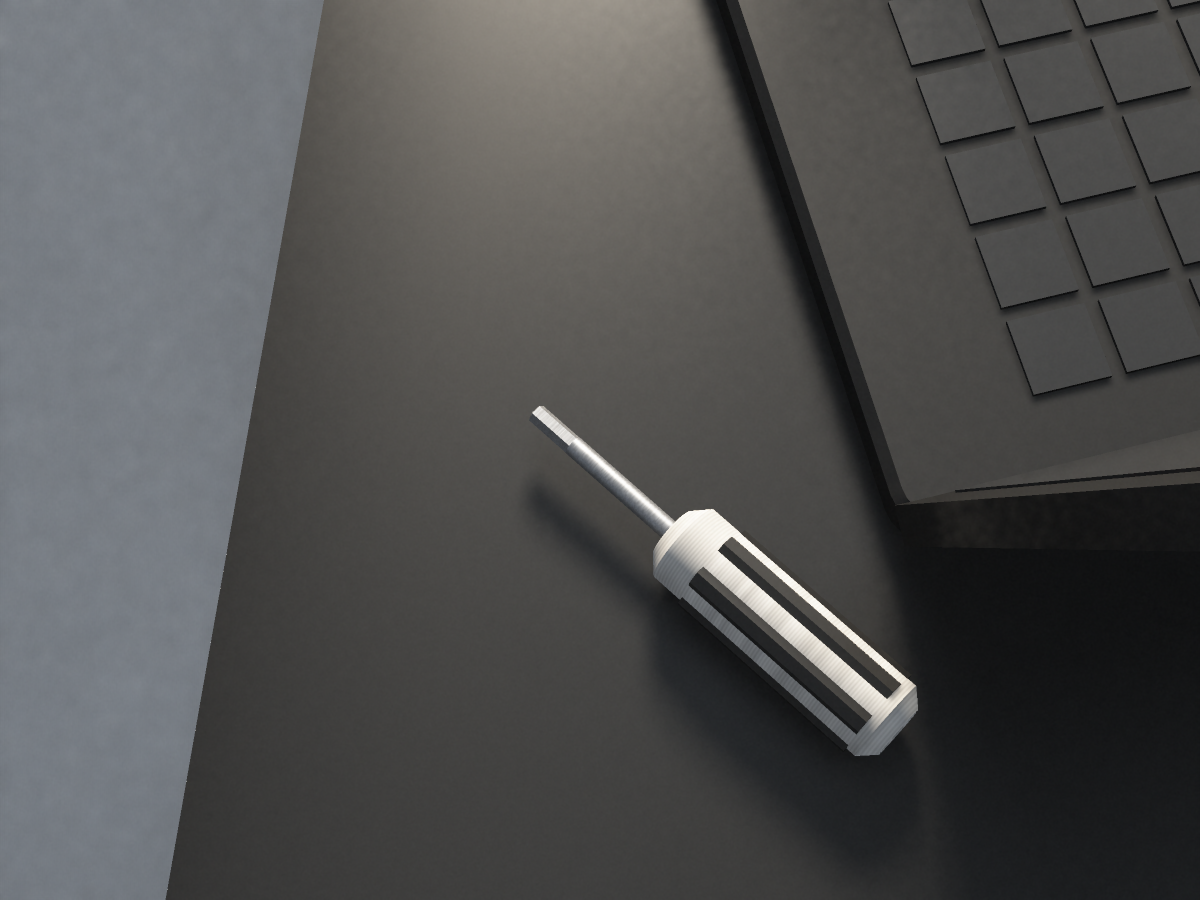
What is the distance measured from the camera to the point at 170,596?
32.0 cm

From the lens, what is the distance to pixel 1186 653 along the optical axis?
353mm

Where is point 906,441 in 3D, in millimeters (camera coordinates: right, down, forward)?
(58, -2, 356)

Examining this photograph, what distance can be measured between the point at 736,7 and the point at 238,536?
0.493ft

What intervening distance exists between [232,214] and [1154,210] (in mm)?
181

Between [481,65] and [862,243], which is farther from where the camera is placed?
[481,65]

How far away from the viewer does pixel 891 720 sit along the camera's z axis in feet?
1.088

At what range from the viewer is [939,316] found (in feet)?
1.198

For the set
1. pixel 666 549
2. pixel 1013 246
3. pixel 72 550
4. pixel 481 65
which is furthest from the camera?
pixel 481 65

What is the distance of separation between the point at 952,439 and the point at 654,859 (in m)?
0.097

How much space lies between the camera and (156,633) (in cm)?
31.3

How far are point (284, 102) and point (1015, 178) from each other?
0.484ft

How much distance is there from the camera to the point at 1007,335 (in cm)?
36.4

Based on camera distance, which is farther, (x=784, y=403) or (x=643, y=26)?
(x=643, y=26)

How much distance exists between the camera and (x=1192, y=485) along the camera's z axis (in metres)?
0.212

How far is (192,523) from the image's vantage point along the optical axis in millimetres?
331

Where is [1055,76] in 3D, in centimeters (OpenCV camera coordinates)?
(9.4, -7.7, 38.4)
